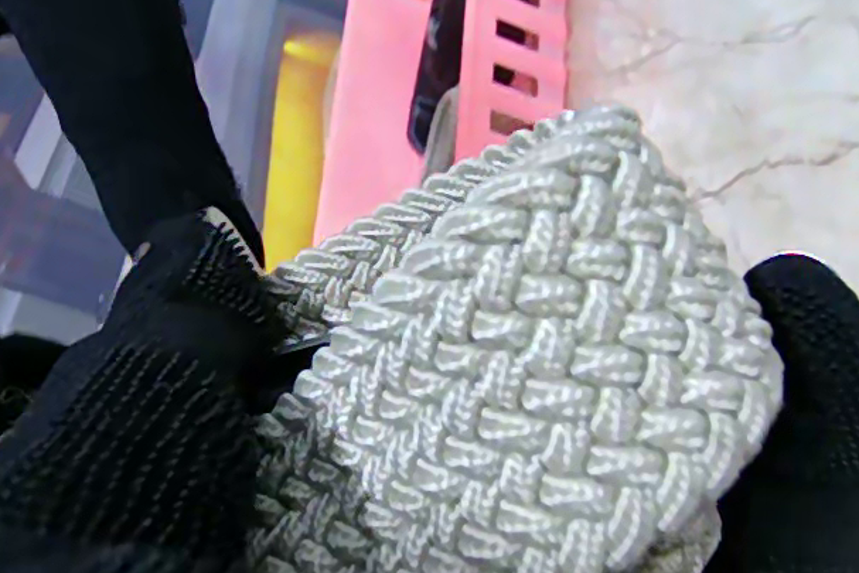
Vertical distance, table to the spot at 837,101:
0.0cm
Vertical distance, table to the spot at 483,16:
4.5cm
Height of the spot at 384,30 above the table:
5.2cm
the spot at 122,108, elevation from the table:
17.1cm
